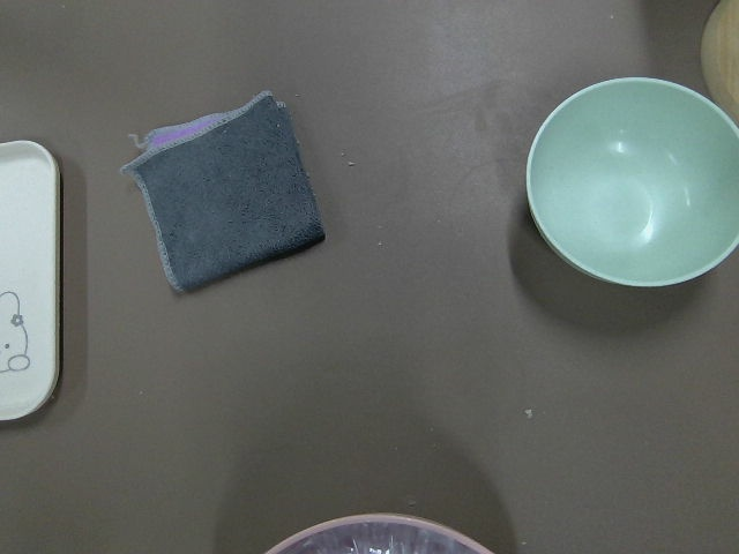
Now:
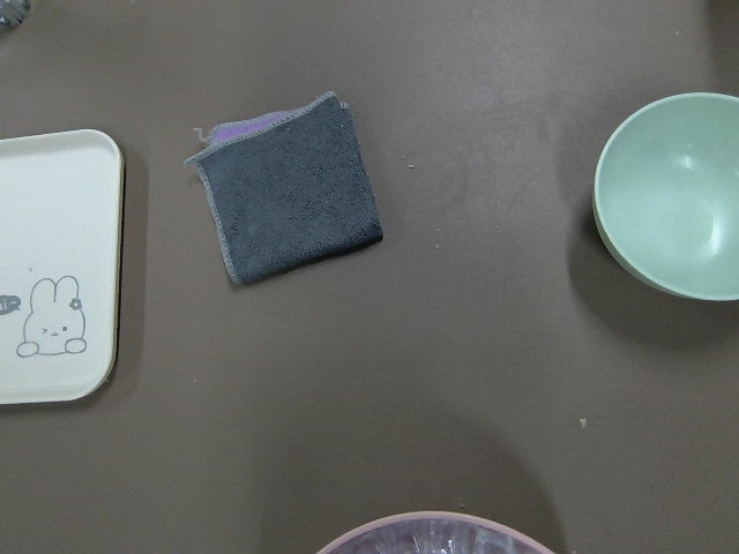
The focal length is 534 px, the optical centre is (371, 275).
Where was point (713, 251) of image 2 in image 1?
[649, 236]
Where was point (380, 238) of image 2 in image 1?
[322, 238]
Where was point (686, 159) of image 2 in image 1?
[619, 145]
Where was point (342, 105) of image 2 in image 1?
[278, 104]
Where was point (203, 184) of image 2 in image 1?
[141, 191]
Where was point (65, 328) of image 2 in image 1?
[7, 345]
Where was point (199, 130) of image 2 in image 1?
[134, 137]
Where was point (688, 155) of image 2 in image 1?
[621, 140]
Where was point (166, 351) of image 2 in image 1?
[111, 363]
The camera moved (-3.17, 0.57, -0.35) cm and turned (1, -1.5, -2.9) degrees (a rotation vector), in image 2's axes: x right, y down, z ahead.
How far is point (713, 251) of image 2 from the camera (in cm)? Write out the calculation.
In image 1: (649, 236)
Lens distortion: small
Without the rotation = (649, 236) rotated by (-1, 1.5, 2.9) degrees = (668, 260)
Disparity in x = 668 - 713 = -45 px
Pixels from centre = 668 - 371 = 297 px
Depth = (focal length × move right - pixels from centre × move ahead) / disparity = (534 × (-3.17) - 297 × (-0.35)) / (-45) = (-1692.78 - (-103.95)) / (-45) = -1588.83 / (-45) = 35.3 cm
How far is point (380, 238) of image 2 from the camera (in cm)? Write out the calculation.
In image 1: (322, 238)
Lens distortion: small
Without the rotation = (322, 238) rotated by (-1, 1.5, 2.9) degrees = (338, 245)
Disparity in x = 338 - 380 = -42 px
Pixels from centre = 338 - 371 = -33 px
Depth = (focal length × move right - pixels from centre × move ahead) / disparity = (534 × (-3.17) - (-33) × (-0.35)) / (-42) = (-1692.78 - 11.55) / (-42) = -1704.33 / (-42) = 40.6 cm
